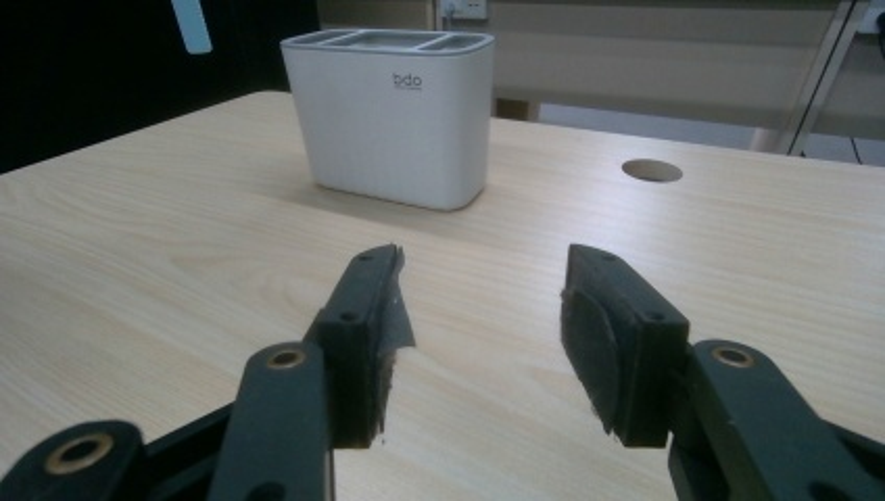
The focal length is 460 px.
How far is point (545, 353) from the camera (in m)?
0.22
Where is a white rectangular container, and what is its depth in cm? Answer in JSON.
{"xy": [391, 86], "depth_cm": 29.4}
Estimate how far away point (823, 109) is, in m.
1.27
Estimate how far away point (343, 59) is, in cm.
30.0
